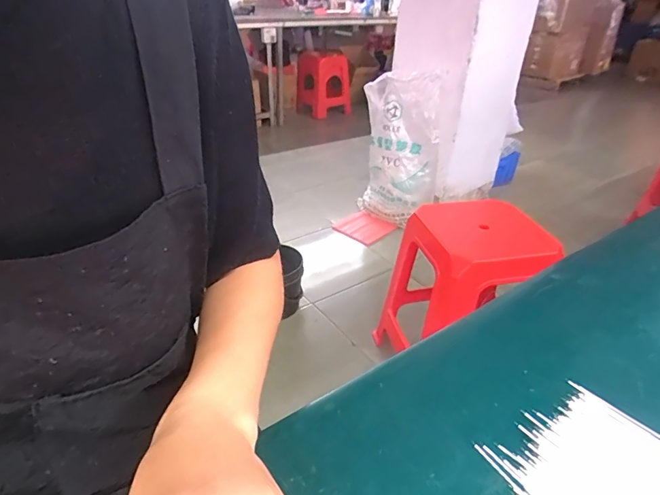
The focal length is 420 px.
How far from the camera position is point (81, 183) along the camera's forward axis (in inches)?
8.07

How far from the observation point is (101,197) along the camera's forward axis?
21.1cm

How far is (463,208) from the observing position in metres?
1.06

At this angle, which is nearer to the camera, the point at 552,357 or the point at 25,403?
the point at 25,403

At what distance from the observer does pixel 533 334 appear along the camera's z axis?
0.35m

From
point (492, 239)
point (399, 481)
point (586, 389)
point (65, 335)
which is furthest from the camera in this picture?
point (492, 239)

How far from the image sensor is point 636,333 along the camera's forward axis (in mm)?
351

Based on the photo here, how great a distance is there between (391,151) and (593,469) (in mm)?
1604

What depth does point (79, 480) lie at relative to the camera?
0.932ft

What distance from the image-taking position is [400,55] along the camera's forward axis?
5.556 ft

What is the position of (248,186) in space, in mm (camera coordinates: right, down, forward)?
(-61, -45, 316)

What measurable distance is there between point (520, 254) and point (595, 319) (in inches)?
22.29

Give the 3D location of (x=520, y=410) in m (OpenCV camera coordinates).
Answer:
(0.127, 0.108, 0.283)

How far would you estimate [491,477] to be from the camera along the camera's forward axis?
0.816 feet

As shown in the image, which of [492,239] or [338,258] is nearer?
[492,239]

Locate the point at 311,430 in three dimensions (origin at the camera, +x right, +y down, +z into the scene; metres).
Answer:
(-0.011, 0.113, 0.263)

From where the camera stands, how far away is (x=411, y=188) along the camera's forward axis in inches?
67.07

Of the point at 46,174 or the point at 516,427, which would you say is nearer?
the point at 46,174

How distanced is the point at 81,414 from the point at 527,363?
11.93 inches

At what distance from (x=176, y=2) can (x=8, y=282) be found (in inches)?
5.99

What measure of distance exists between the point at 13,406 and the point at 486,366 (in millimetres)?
301

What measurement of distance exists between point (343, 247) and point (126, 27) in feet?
5.35

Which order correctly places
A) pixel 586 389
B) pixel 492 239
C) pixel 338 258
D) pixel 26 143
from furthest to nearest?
pixel 338 258 → pixel 492 239 → pixel 586 389 → pixel 26 143
